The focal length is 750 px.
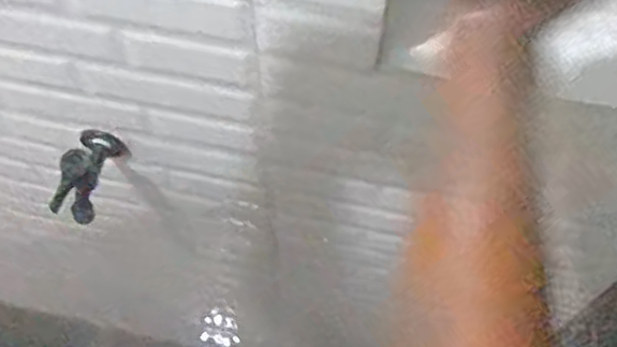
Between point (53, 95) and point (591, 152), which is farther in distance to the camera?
point (53, 95)

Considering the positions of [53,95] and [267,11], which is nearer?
[267,11]

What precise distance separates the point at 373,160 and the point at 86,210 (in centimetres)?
31.5

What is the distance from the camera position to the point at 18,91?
713 millimetres

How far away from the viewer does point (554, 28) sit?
22.03 inches

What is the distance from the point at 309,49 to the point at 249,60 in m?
0.053

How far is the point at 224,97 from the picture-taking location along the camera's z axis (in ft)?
2.112

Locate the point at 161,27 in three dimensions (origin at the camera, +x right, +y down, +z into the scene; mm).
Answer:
(-110, -109, 568)

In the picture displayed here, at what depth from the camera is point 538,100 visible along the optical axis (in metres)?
0.598

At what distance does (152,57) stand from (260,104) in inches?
3.78

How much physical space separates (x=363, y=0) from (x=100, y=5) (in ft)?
0.642

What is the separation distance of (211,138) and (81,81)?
127 mm

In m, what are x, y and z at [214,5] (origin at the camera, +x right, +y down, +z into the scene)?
(-0.066, -0.117, 0.532)

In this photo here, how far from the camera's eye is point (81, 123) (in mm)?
751

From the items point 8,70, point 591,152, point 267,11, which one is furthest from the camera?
point 8,70

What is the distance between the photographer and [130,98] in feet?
2.223

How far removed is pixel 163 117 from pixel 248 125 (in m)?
0.085

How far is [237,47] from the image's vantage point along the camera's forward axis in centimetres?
57.8

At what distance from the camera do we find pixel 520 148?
62.5cm

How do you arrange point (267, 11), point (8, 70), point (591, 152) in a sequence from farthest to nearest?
point (8, 70), point (591, 152), point (267, 11)

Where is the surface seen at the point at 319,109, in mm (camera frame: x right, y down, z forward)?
(9, -54, 639)

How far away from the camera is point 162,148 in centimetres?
75.3

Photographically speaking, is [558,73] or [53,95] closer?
[558,73]
